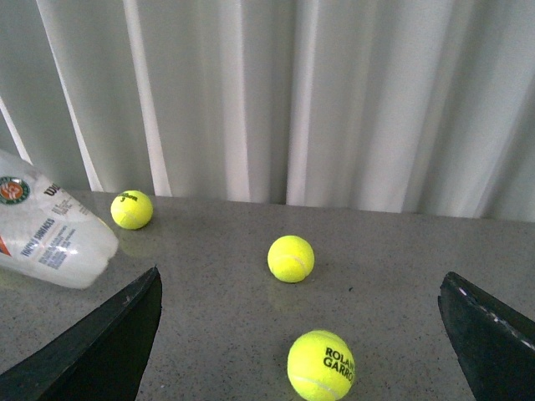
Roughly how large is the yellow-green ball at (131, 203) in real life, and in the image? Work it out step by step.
True size ≈ 6.6 cm
Endpoints: (131, 190), (131, 229)
Apparent size = 229 - 190 = 39 px
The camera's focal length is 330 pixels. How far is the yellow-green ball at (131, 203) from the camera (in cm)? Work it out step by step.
Distance = focal length × true size / apparent size = 330 × 6.6 / 39 = 55.8 cm
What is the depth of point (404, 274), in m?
0.51
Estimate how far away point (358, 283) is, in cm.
48.5
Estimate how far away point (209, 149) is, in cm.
66.6
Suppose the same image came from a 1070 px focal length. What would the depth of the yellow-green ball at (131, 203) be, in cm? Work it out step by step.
Distance = focal length × true size / apparent size = 1070 × 6.6 / 39 = 181.1 cm
